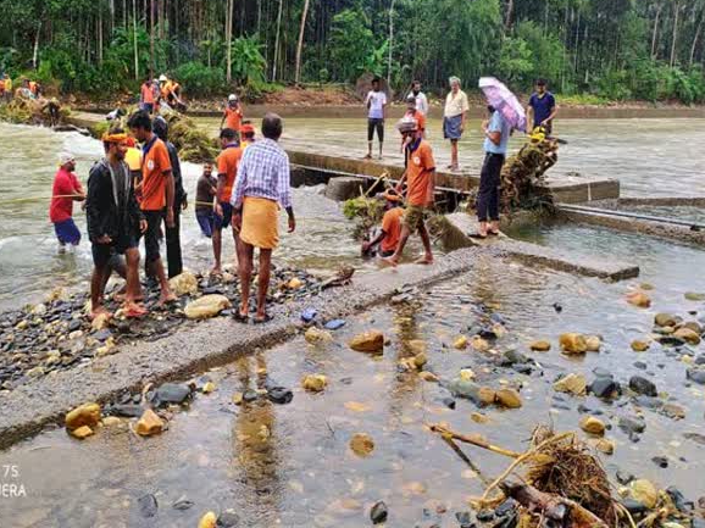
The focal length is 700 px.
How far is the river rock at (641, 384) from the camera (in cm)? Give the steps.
Endpoints: (628, 383), (657, 392)
True span ~ 19.4 cm
Span in the image = sqrt((657 - 628)**2 + (392 - 383)**2) = 30 px
Depth = focal length * true span / span in the image = 700 * 19.4 / 30 = 452.7 cm
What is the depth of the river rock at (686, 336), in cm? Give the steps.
Endpoints: (675, 329), (699, 342)
True span ~ 20.8 cm
Span in the image = sqrt((699 - 675)**2 + (342 - 329)**2) = 27 px
Depth = focal length * true span / span in the image = 700 * 20.8 / 27 = 539.3 cm
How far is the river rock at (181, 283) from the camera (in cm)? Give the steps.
Endpoints: (169, 282), (198, 282)
True span ~ 28.3 cm
Span in the image = 198 - 169 = 29 px
Depth = focal length * true span / span in the image = 700 * 28.3 / 29 = 683.1 cm
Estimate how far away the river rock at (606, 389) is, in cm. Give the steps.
Endpoints: (587, 388), (620, 388)
True span ~ 20.7 cm
Span in the image = 620 - 587 = 33 px
Depth = focal length * true span / span in the image = 700 * 20.7 / 33 = 439.1 cm
